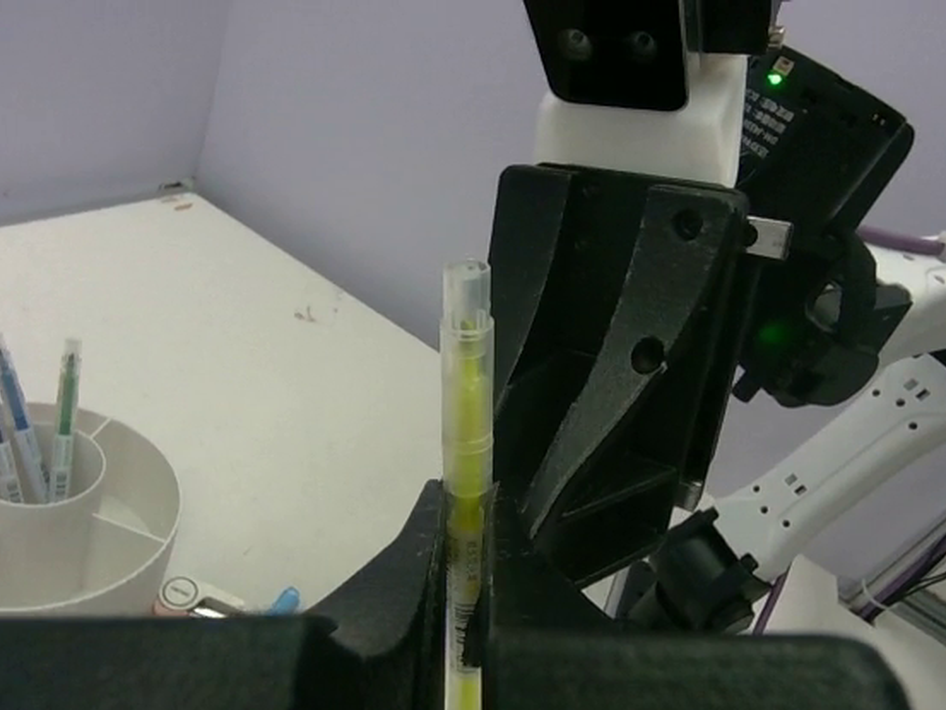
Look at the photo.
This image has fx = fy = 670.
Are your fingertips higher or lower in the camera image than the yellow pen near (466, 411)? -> The fingertips are lower in the camera image.
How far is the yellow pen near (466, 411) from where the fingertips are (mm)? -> Something like 37 mm.
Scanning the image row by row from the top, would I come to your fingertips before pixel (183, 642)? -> Yes.
